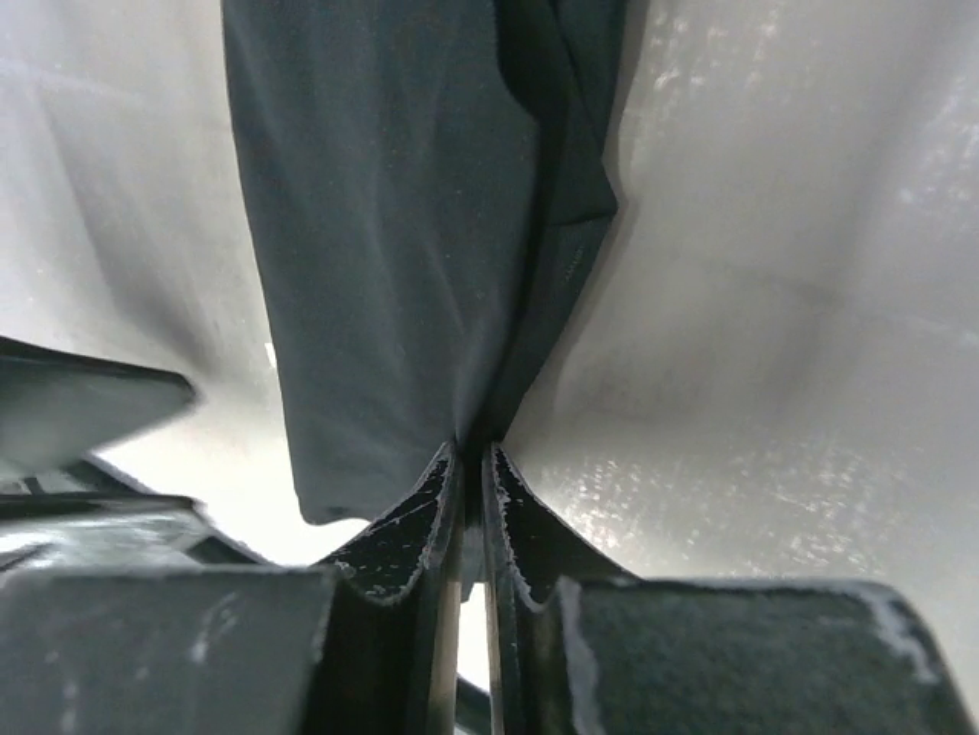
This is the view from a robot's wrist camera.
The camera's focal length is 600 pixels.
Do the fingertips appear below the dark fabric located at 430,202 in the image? yes
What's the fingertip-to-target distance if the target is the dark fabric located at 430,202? 2.5 in
